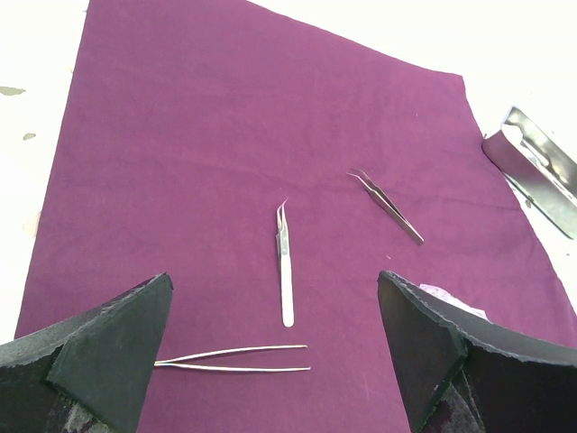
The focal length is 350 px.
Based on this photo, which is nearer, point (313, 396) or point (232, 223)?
point (313, 396)

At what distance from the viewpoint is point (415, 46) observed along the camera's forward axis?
681mm

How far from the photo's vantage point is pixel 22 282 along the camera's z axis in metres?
0.221

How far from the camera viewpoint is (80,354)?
0.083 m

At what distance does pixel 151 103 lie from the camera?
0.334 metres

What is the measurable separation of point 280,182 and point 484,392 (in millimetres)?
299

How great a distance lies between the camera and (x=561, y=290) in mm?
475

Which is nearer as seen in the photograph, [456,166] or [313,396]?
[313,396]

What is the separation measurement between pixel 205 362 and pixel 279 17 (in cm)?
47.8

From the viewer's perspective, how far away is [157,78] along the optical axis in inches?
13.87

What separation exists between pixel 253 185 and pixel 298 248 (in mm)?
75

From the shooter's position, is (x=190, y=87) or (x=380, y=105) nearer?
(x=190, y=87)

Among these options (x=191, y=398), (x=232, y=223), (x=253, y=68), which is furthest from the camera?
(x=253, y=68)

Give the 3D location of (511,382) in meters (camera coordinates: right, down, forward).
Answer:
(0.038, 0.029, 0.061)

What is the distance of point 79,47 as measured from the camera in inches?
12.96

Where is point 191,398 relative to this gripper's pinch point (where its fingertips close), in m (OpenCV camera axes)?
(-0.060, 0.093, 0.081)

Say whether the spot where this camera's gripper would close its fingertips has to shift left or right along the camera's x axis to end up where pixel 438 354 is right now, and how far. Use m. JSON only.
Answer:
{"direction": "right", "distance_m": 0.045}

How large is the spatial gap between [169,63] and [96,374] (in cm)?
35.6

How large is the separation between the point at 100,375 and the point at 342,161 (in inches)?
13.97

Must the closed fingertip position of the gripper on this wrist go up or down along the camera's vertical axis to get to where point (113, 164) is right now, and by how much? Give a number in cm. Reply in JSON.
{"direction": "up", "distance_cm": 6.9}

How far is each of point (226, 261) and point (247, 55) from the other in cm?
27.9

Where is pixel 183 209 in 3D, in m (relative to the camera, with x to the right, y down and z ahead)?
(-0.093, -0.008, 0.294)

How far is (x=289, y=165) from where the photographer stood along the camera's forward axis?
0.372 metres

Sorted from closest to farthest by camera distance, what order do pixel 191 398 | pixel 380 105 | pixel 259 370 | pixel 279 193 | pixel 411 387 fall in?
pixel 411 387 → pixel 191 398 → pixel 259 370 → pixel 279 193 → pixel 380 105

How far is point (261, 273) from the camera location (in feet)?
0.973

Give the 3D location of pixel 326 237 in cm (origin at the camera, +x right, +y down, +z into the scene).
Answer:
(3.2, 1.8, 34.5)

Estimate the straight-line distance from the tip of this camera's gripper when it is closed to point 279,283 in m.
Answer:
0.154
